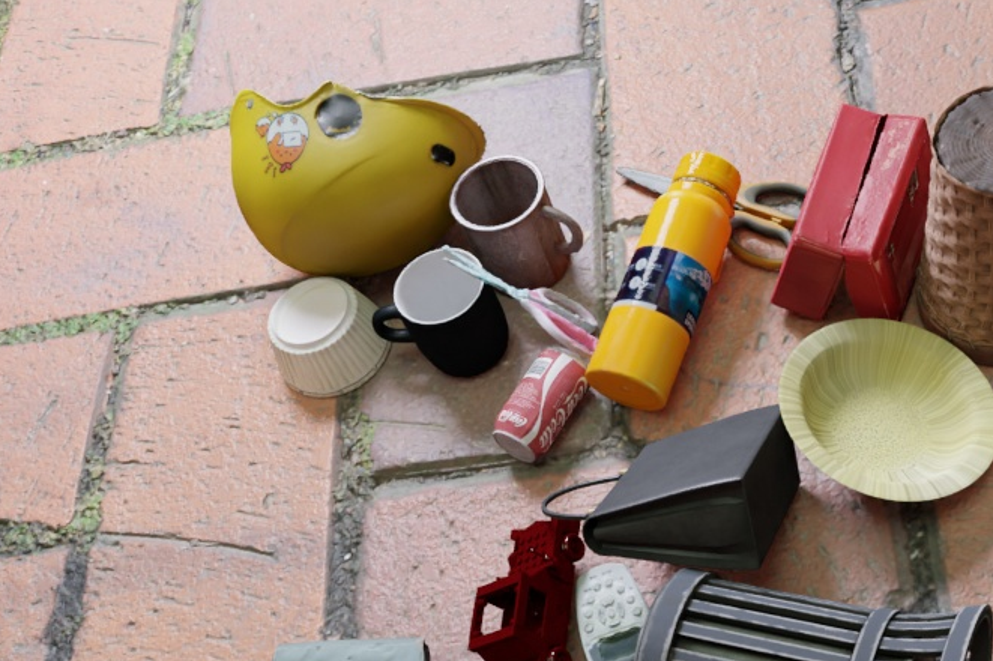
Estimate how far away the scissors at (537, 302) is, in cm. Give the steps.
Edge pixels: (447, 246), (592, 354)
Actual size across the line of sight ~ 16.2 cm
Apparent size = sqrt((592 - 447)**2 + (354 - 246)**2) = 181 px
Focal length ~ 1380 px
Distance = focal length * actual size / apparent size = 1380 * 16.2 / 181 = 123.5 cm
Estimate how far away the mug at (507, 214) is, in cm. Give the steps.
Edge pixels: (455, 182), (570, 261)
Actual size across the line of sight ~ 13.1 cm
Apparent size = sqrt((570 - 455)**2 + (261 - 182)**2) = 140 px
Distance = focal length * actual size / apparent size = 1380 * 13.1 / 140 = 129.1 cm
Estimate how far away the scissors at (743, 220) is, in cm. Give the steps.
Edge pixels: (617, 173), (805, 192)
Actual size across the line of sight ~ 18.1 cm
Apparent size = sqrt((805 - 617)**2 + (192 - 173)**2) = 189 px
Distance = focal length * actual size / apparent size = 1380 * 18.1 / 189 = 132.2 cm
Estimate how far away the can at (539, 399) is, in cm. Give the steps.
Edge pixels: (573, 356), (509, 454)
Actual size across the line of sight ~ 10.3 cm
Apparent size = sqrt((573 - 509)**2 + (454 - 356)**2) = 117 px
Distance = focal length * actual size / apparent size = 1380 * 10.3 / 117 = 121.5 cm
